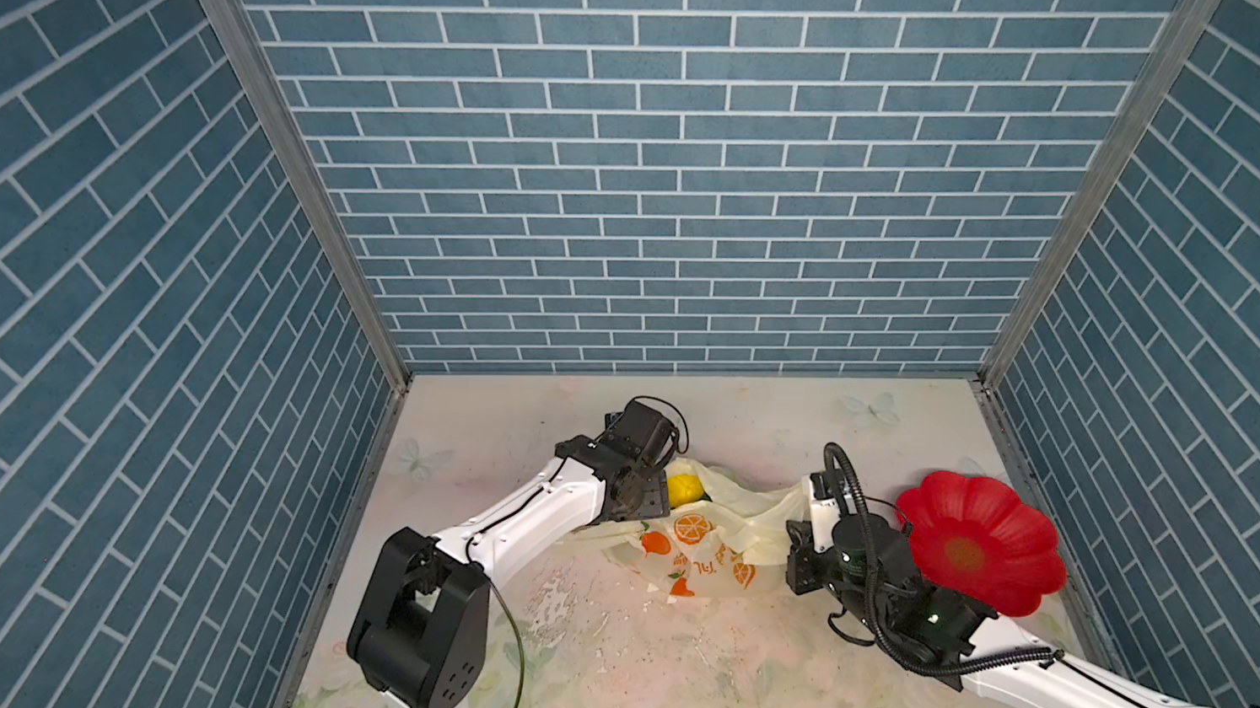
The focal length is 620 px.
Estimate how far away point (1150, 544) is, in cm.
86.1
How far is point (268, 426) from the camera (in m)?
0.87
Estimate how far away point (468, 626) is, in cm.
47.2
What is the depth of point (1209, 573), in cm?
77.1
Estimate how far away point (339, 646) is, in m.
0.89
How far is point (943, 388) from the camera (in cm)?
123.5
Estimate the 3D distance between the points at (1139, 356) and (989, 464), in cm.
30.5
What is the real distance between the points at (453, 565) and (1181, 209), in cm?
98.0
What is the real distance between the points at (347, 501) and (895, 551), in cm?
93.1
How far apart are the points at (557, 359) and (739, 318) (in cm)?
37.4
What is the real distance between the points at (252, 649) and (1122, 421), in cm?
126.6
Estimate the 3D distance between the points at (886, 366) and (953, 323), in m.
0.15
